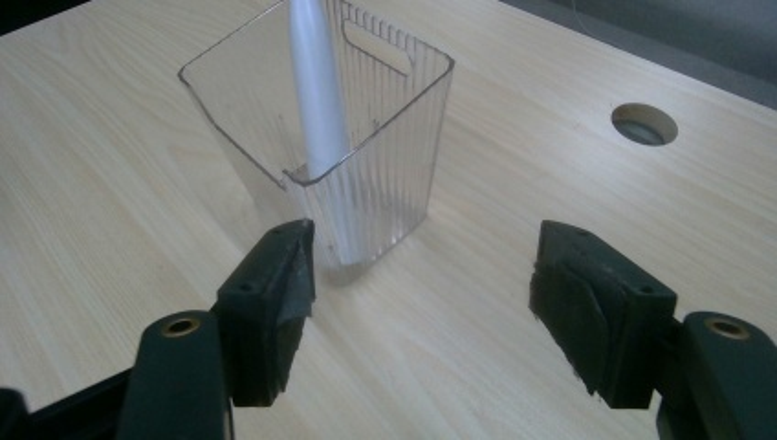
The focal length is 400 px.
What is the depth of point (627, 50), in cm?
145.7
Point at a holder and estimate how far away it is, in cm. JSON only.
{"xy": [385, 156], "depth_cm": 17.7}
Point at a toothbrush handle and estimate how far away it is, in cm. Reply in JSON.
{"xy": [316, 101], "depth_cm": 21.2}
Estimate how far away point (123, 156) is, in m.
0.306
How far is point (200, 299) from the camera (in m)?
0.241
